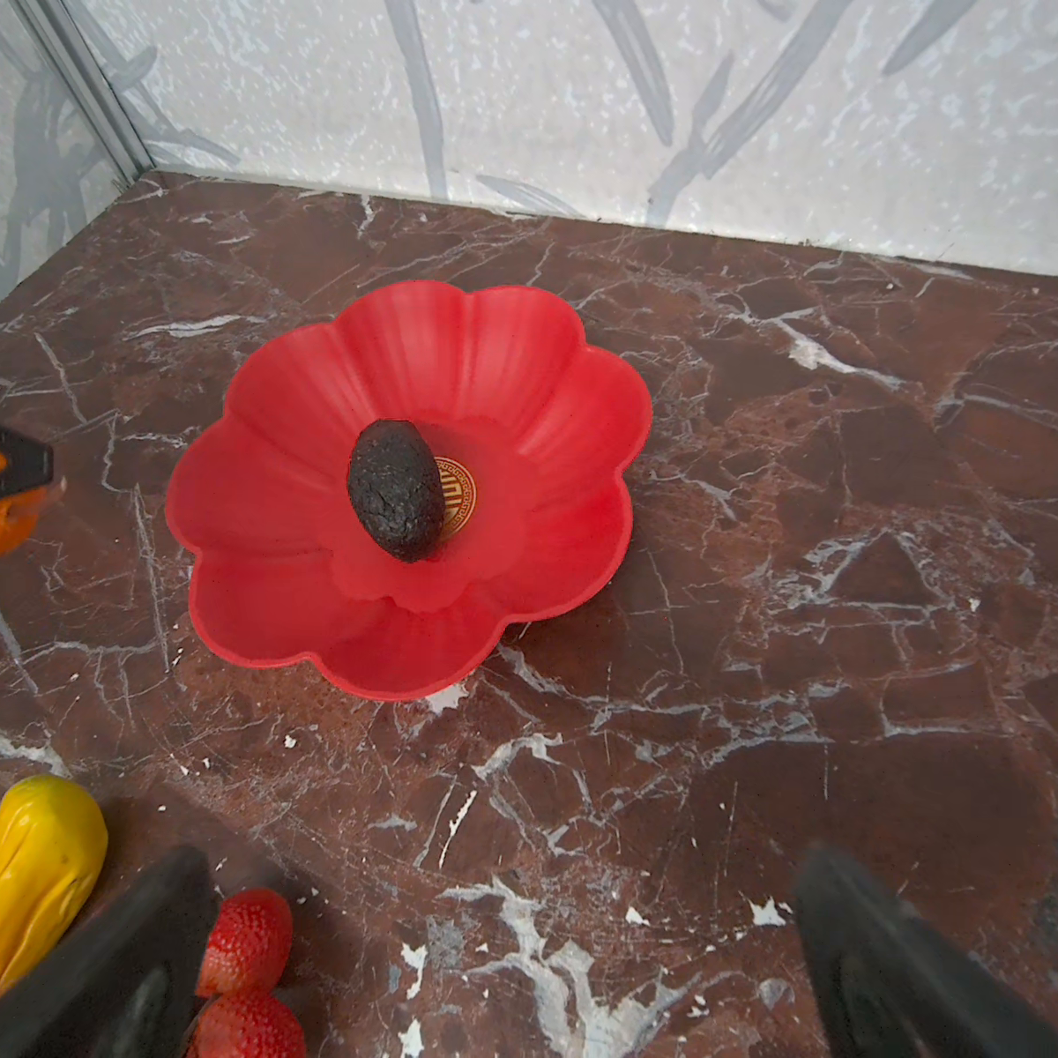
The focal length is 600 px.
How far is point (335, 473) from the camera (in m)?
0.374
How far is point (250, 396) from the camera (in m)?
0.358
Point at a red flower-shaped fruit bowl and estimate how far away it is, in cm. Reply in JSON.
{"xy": [528, 406], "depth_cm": 36.3}
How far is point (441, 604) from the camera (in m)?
0.316
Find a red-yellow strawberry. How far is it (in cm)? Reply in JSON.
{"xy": [246, 953], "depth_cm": 22.0}
